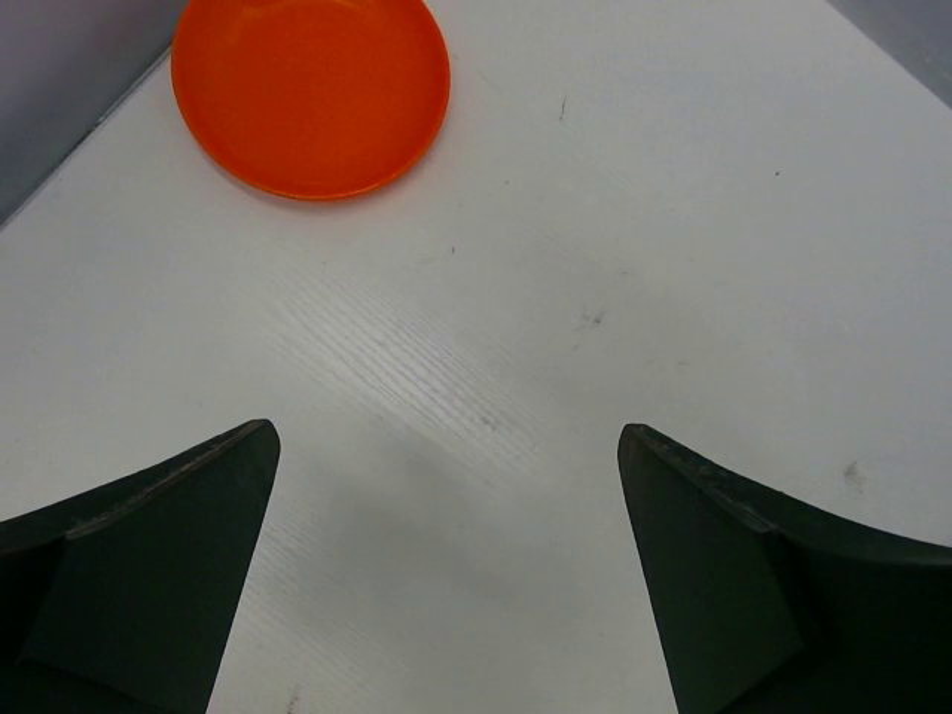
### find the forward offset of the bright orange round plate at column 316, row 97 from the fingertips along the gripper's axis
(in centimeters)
~24.7 cm

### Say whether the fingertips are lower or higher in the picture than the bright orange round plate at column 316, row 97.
lower

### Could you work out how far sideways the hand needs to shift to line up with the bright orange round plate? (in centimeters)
left by 8.4 cm

